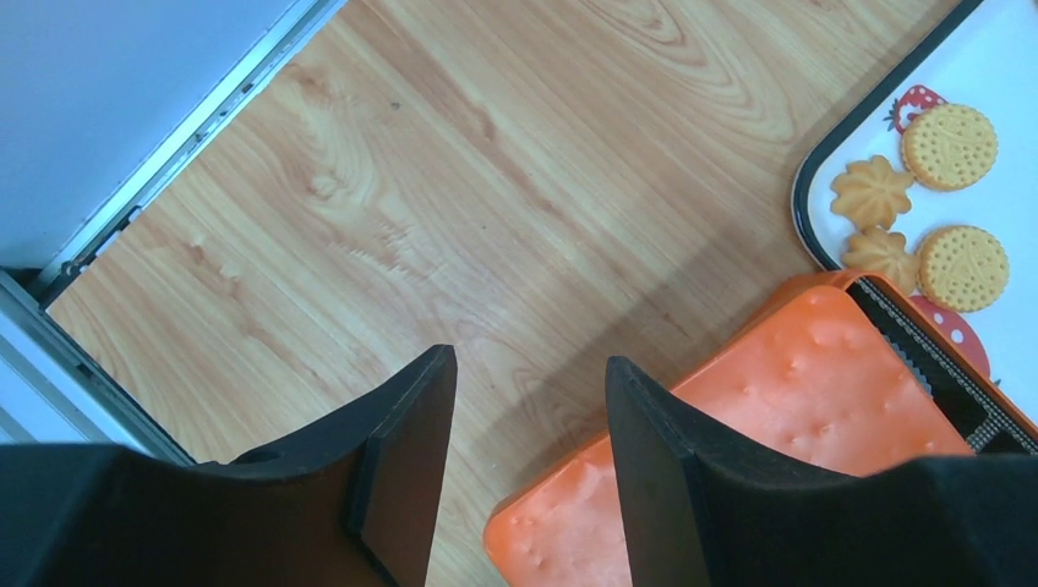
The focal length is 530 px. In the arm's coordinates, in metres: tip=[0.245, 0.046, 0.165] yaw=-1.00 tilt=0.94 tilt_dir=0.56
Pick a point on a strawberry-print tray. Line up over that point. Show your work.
Strawberry-print tray: at (971, 66)
Spot straight below the gripper: (525, 347)
Gap right in the image ≈ 0.253 m
Gap up in the image ≈ 0.164 m
Image right, in the arm's axes = (cos(yaw), sin(yaw)) = (cos(-1.00), sin(-1.00)) = (0.540, -0.841)
Image up, in the arm's axes = (-sin(yaw), cos(yaw)) = (0.841, 0.540)
Move = gap right × image right + gap up × image up = 0.253 × (0.540, -0.841) + 0.164 × (0.841, 0.540) = (0.275, -0.124) m
Target = tip + move = (0.245, 0.046) + (0.275, -0.124) = (0.520, -0.078) m
Length of the move = √(0.275² + (-0.124)²) = 0.302 m
Lined up to begin with (within 0.02 m)? 0.302 ≥ 0.02, so no
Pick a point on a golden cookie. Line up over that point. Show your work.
Golden cookie: at (949, 141)
Spot straight below the gripper: (525, 347)
Gap right in the image ≈ 0.234 m
Gap up in the image ≈ 0.118 m
Image right, in the arm's axes = (cos(yaw), sin(yaw)) = (cos(-1.00), sin(-1.00)) = (0.540, -0.841)
Image up, in the arm's axes = (-sin(yaw), cos(yaw)) = (0.841, 0.540)
Move = gap right × image right + gap up × image up = 0.234 × (0.540, -0.841) + 0.118 × (0.841, 0.540) = (0.226, -0.133) m
Target = tip + move = (0.245, 0.046) + (0.226, -0.133) = (0.471, -0.087) m
Length of the move = √(0.226² + (-0.133)²) = 0.262 m
Lined up to begin with (within 0.02 m)? 0.262 ≥ 0.02, so no
